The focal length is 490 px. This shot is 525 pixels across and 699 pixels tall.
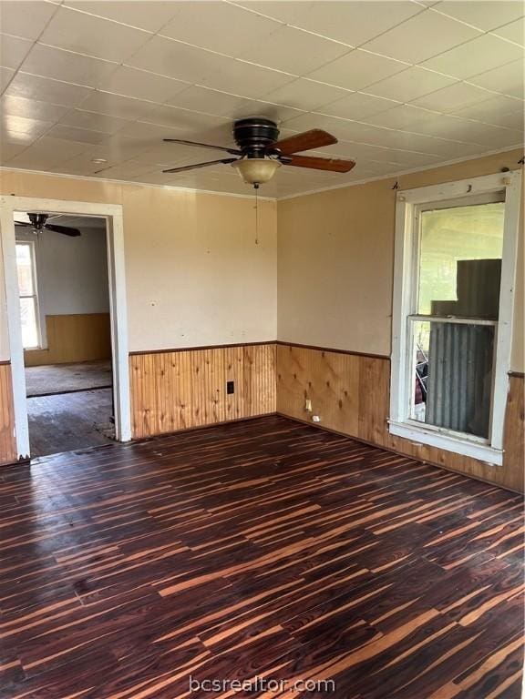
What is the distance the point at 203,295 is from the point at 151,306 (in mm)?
588

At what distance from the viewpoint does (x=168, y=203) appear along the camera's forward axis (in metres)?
4.84

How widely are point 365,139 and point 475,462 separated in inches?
98.8

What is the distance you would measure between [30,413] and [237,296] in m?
2.83

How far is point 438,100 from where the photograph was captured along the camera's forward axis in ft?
8.38

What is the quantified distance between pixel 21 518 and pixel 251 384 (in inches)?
113

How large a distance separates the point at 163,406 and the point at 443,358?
8.86 feet

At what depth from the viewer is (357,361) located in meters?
4.70

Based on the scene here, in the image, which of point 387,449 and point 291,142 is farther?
point 387,449

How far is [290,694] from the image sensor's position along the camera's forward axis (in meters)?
1.84

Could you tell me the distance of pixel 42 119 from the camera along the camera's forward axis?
2.81 meters

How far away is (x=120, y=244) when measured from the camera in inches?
181

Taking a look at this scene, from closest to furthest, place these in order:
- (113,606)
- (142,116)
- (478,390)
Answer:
(113,606) < (142,116) < (478,390)

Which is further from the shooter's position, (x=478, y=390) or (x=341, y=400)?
(x=341, y=400)

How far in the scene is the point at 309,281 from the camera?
5.20m

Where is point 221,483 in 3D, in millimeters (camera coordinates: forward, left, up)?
(3762, 316, -1023)

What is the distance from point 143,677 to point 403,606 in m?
1.19

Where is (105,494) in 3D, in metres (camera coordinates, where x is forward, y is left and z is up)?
(3.58, 1.14, -1.05)

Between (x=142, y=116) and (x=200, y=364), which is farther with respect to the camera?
(x=200, y=364)

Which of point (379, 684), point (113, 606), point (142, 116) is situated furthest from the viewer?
point (142, 116)

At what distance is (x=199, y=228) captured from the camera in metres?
5.07

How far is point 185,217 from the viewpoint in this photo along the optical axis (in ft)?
16.3

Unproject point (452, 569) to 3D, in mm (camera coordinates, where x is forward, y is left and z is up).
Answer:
(2613, -1005, -1164)
